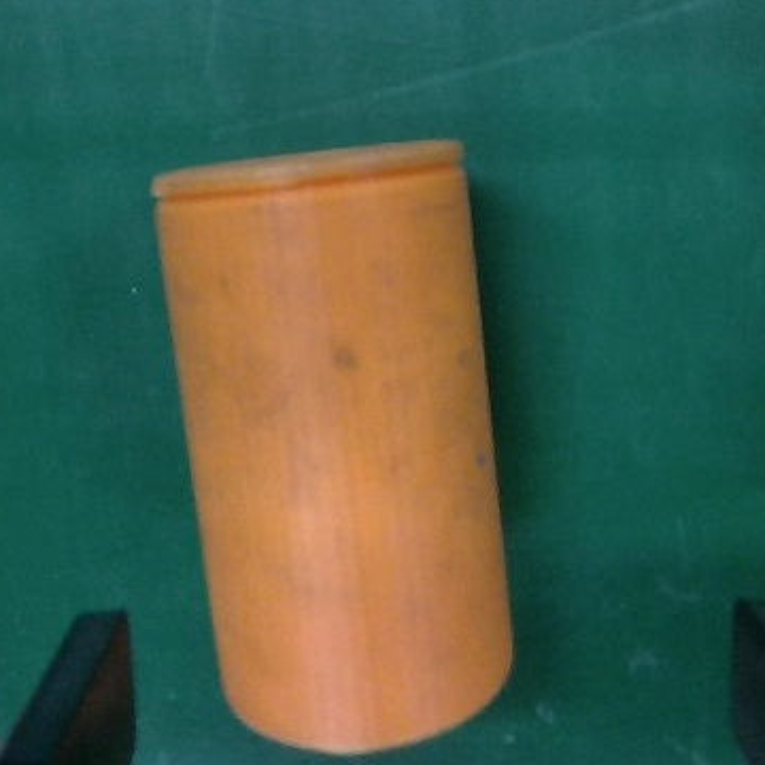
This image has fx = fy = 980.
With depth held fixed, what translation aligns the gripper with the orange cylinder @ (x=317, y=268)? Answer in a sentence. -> The end effector points straight at the orange cylinder @ (x=317, y=268) after shifting 1.7cm left and 6.3cm up.
